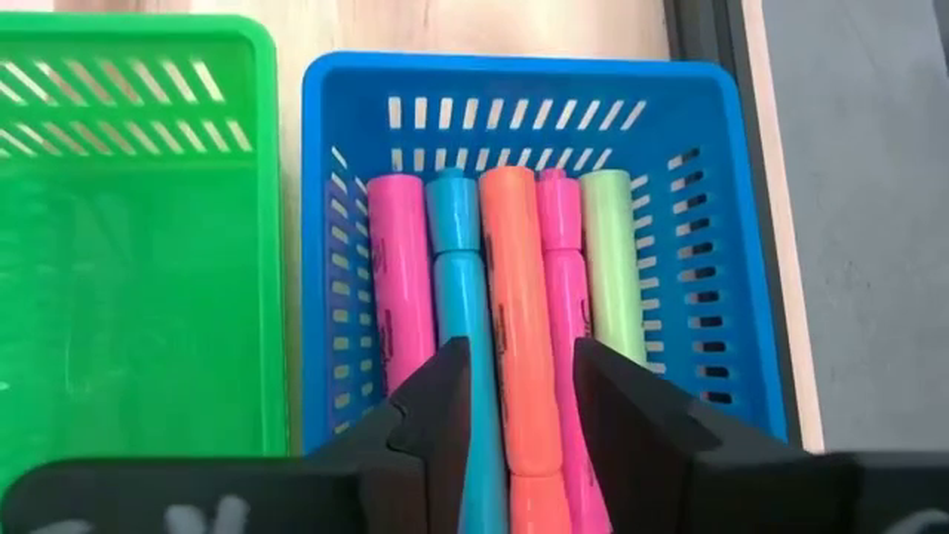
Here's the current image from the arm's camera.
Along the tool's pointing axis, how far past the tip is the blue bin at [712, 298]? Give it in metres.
Estimated 0.028 metres.
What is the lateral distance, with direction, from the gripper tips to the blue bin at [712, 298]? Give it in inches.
Roughly 2.2 inches to the right.
